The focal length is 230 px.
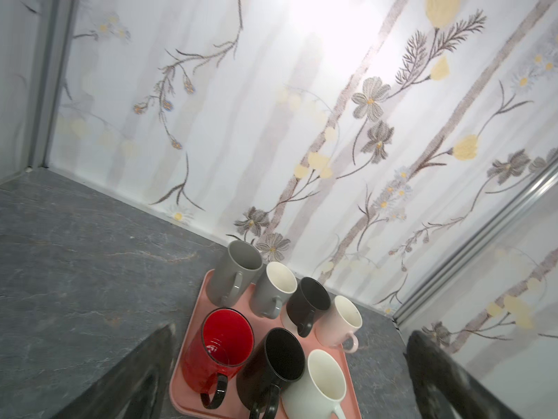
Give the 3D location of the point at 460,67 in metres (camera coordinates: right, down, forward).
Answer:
(0.448, -0.327, 0.551)

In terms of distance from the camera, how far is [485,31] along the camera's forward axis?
0.521m

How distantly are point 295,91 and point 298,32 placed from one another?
0.108 metres

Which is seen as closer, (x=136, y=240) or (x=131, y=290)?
(x=131, y=290)

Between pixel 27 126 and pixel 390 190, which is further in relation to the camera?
pixel 390 190

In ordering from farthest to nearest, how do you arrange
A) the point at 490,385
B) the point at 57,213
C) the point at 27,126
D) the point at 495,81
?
the point at 490,385
the point at 495,81
the point at 27,126
the point at 57,213

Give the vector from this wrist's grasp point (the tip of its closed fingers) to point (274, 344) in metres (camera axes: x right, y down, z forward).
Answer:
(-0.011, 0.174, 0.324)

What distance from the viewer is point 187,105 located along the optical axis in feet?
1.779

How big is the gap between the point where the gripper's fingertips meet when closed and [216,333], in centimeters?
36.7

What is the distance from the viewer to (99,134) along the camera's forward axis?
21.71 inches

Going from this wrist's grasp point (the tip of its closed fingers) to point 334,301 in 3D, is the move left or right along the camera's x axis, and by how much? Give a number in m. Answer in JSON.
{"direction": "right", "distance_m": 0.132}

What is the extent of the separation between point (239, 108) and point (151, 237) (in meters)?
0.345

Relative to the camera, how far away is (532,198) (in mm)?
684

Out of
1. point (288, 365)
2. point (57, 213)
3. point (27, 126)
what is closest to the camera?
point (288, 365)

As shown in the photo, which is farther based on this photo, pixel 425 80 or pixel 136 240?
pixel 425 80

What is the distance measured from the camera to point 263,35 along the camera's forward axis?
0.492 m

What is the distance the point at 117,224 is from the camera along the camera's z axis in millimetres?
522

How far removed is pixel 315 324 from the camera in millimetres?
604

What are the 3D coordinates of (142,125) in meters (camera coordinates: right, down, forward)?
(-0.313, -0.182, 0.552)

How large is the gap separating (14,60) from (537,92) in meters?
1.151

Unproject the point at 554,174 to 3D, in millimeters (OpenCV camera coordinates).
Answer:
(825, -97, 656)

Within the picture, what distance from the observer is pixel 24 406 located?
274 mm

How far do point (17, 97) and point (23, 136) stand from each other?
8.0 cm

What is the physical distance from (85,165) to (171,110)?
246 mm

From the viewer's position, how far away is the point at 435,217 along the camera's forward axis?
744 millimetres

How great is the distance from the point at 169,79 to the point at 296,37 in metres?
0.290

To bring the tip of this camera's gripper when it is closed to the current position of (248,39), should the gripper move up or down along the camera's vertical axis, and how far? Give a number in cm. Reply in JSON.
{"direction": "up", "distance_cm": 38.6}
